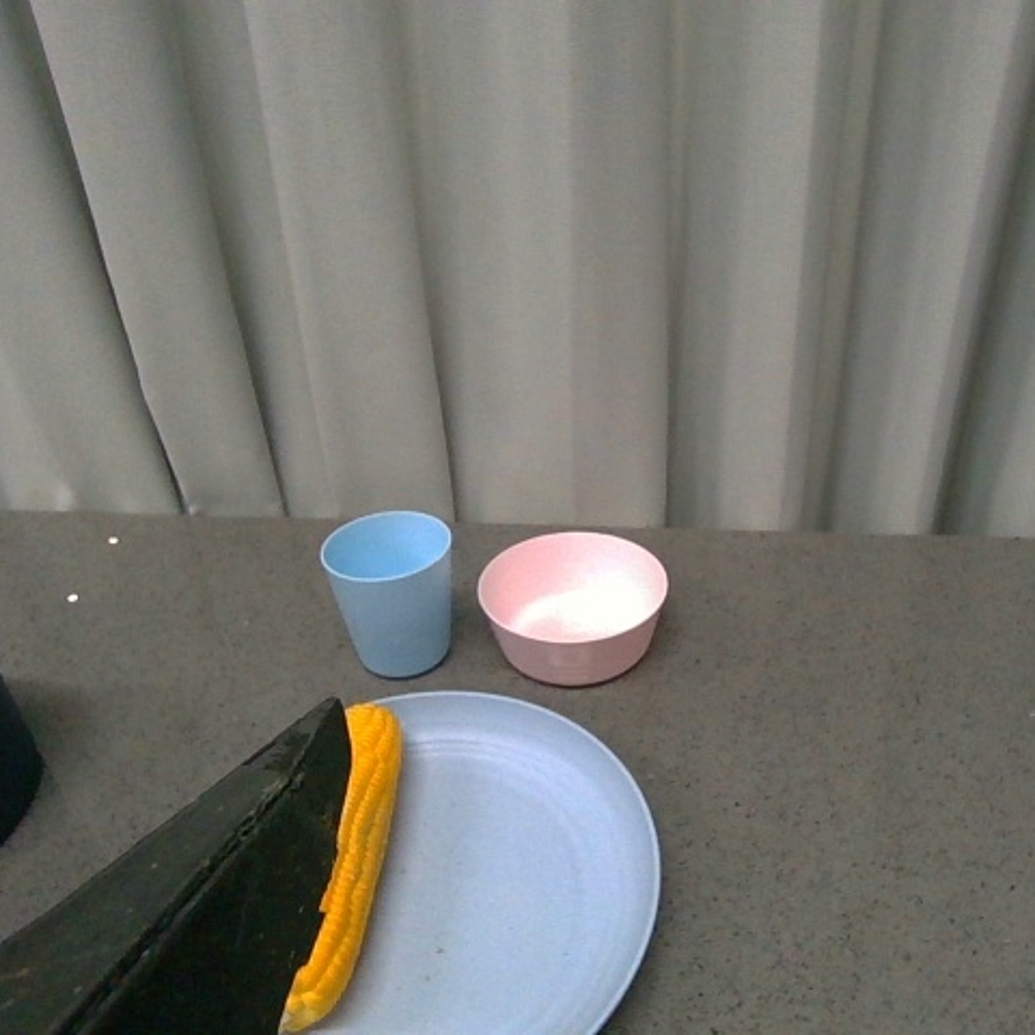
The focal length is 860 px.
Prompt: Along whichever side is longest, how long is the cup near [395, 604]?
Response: 0.103 metres.

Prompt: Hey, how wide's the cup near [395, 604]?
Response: 0.065 metres.

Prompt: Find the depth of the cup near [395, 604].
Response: 0.495 metres.

